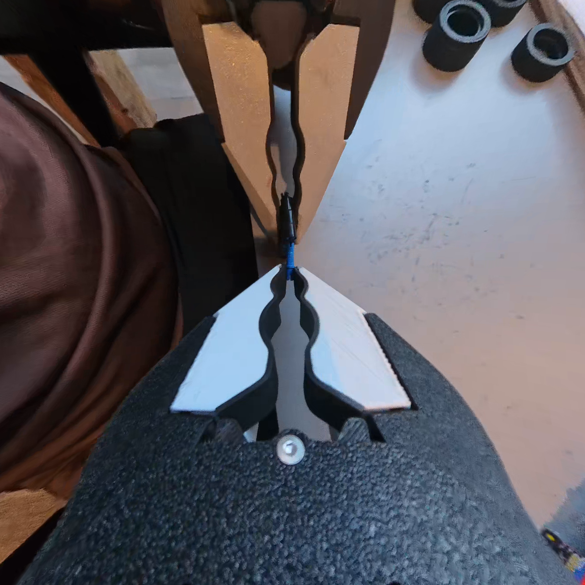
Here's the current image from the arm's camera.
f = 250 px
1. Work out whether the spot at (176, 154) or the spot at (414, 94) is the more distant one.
The spot at (176, 154).
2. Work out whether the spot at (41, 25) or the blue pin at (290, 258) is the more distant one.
The spot at (41, 25).
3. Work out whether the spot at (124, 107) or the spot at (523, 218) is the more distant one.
The spot at (124, 107).
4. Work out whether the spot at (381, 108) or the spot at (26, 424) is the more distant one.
The spot at (381, 108).
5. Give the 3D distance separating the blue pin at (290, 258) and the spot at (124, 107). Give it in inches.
Around 35.5in.
